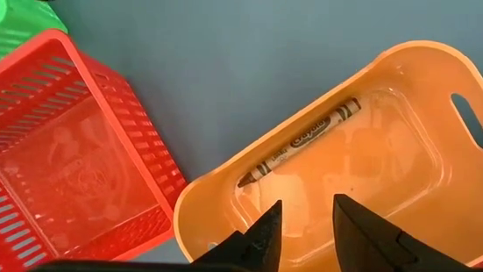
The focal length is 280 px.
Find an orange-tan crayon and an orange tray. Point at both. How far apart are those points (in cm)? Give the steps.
Orange-tan crayon: pixel (349, 108), depth ≈ 16.0 cm
Orange tray: pixel (400, 158), depth ≈ 17.5 cm
Difference across the image ≈ 4.5 cm
Depth difference = 17.5 − 16.0 = 1.5 cm
Straight-line distance = √(difference across the image² + depth difference²) = √(4.5² + 1.5²) = 4.7 cm
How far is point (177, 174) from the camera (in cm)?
17.1
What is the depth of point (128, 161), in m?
0.192
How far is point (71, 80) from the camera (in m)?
0.159
